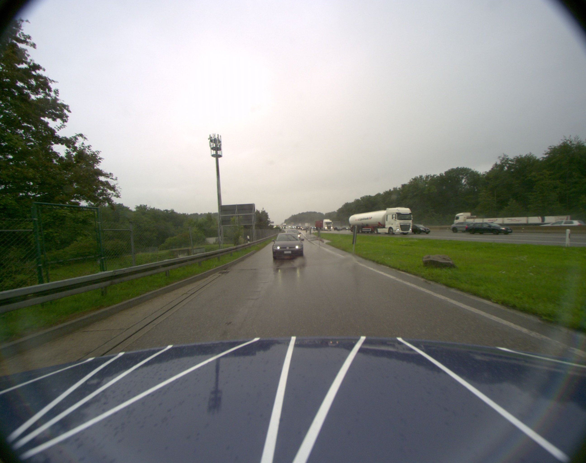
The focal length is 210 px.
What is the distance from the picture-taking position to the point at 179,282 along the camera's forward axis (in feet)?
21.2

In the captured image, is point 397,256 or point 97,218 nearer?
point 97,218

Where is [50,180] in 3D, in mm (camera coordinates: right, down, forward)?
(-7561, -1667, 6398)

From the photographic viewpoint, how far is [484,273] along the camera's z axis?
6.58 m

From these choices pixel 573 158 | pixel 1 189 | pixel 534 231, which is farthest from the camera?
pixel 573 158

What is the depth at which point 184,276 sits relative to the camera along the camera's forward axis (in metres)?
7.26

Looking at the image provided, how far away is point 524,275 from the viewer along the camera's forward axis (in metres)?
6.11

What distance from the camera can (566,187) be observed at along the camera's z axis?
65.4 meters

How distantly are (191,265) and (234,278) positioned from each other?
1.54 m

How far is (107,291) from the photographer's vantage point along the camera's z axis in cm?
427

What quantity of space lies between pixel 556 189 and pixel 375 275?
103 m

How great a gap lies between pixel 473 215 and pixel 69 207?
192ft

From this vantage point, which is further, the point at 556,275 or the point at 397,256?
the point at 397,256

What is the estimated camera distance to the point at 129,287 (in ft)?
15.8

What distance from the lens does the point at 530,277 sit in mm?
6006

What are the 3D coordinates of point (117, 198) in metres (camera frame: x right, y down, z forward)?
(-6.91, -1.38, 8.03)

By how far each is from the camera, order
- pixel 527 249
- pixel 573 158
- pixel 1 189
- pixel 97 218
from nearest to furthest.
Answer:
pixel 97 218 → pixel 1 189 → pixel 527 249 → pixel 573 158

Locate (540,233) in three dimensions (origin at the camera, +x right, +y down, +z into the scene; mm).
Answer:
(30365, -87, 25347)

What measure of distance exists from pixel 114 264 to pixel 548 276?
59231mm

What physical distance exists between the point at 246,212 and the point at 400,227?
2170 centimetres

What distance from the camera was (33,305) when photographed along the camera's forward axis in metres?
3.19

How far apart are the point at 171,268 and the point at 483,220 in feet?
181

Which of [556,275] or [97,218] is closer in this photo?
[97,218]
